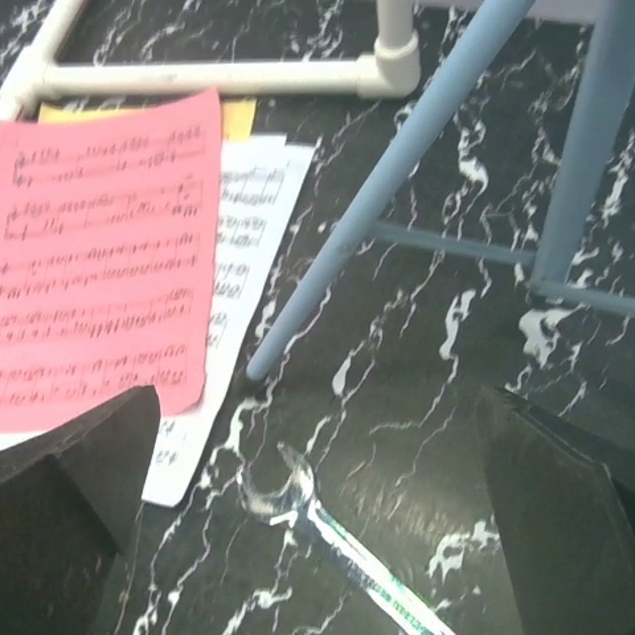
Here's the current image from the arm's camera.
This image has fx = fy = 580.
Q1. To drop the leg at <439, 95> out of the shot soonest, which way should the camera pan, right or left?
A1. Left.

Q2. Sliding the silver wrench at <291, 508> away from the leg at <439, 95>? Push it right or left, as the camera sees it?
A2. Left.

Q3. When handing tools across in bottom-to-top image order, which of the silver wrench at <291, 508> or the leg at <439, 95> passes over first?
A3. The silver wrench.

